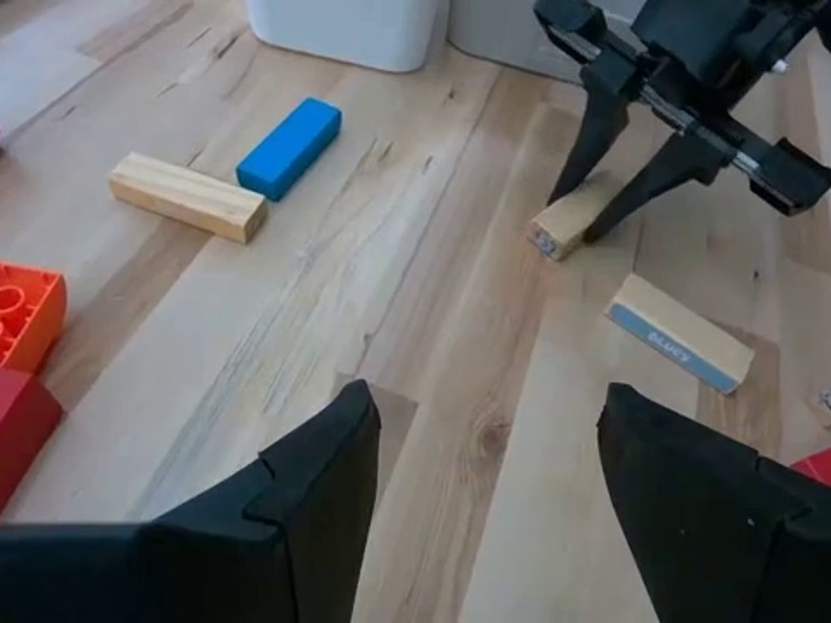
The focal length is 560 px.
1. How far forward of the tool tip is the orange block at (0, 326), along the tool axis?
Approx. 11.0 centimeters.
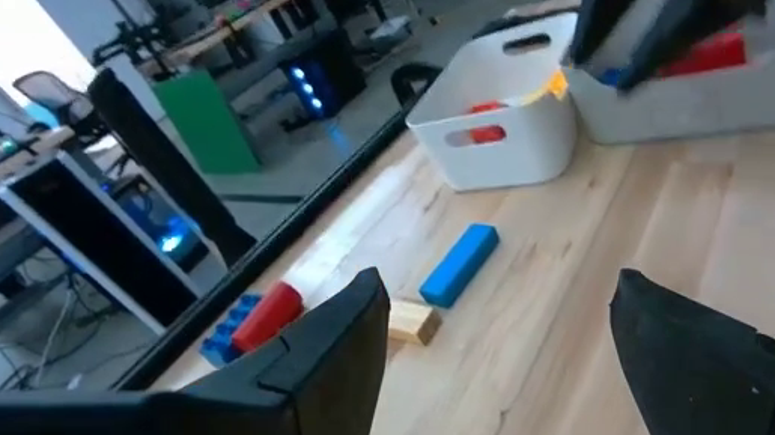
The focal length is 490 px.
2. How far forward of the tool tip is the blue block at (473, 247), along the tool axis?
Approx. 25.0 centimeters.
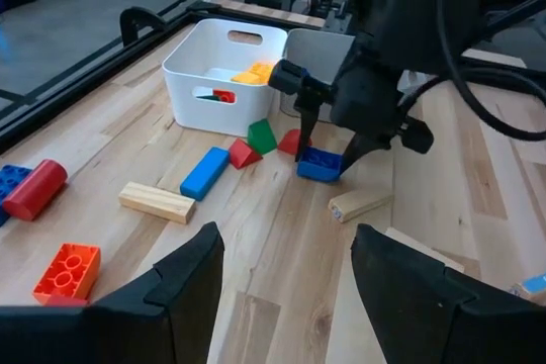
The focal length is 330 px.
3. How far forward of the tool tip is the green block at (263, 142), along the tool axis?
Approx. 31.6 centimeters.
